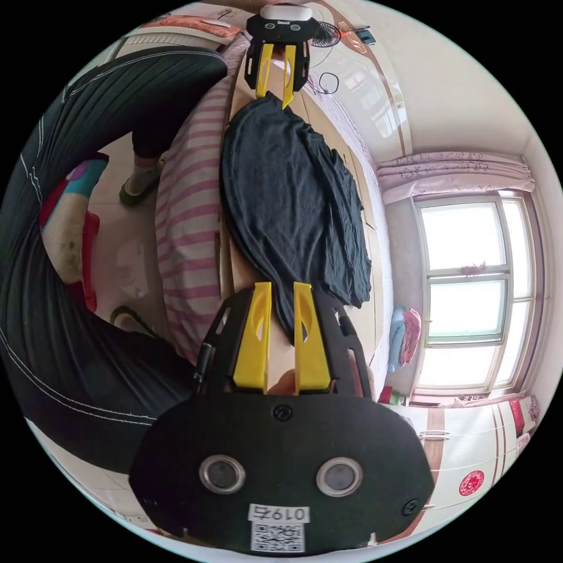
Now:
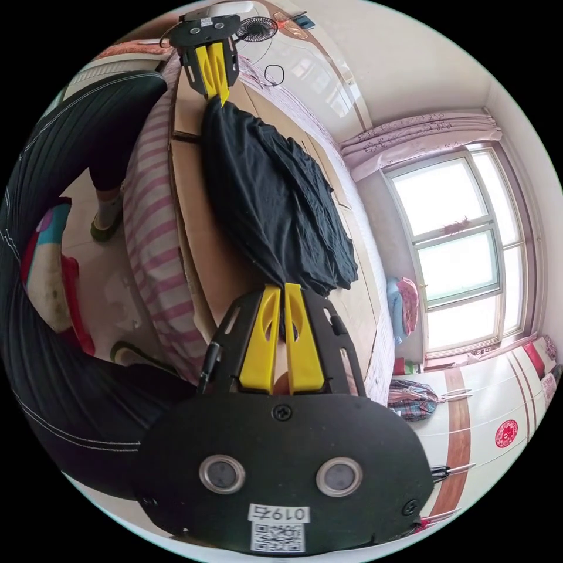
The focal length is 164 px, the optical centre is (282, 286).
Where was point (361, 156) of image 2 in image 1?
[395, 180]
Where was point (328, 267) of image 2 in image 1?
[346, 283]
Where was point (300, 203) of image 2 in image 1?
[333, 216]
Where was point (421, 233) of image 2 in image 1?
[437, 268]
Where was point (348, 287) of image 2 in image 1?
[359, 305]
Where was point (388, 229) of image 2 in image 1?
[406, 258]
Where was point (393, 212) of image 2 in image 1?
[415, 242]
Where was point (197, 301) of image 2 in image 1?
[226, 288]
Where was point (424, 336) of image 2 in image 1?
[417, 371]
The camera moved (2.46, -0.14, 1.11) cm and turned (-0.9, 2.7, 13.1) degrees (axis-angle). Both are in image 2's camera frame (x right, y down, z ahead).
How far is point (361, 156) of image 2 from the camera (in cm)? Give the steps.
Match in image 1: (395, 180)
Lens distortion: too large to triangulate
Depth ≈ 206.0 cm
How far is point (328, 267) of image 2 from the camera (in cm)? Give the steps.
Match in image 1: (346, 283)
Lens distortion: small
With the camera's turn undone = (346, 283) rotated by (0.9, -2.7, -13.1) degrees = (335, 267)
Parallax in x = 335 − 328 = 7 px, too small to triangulate
Depth ≈ 44.5 cm
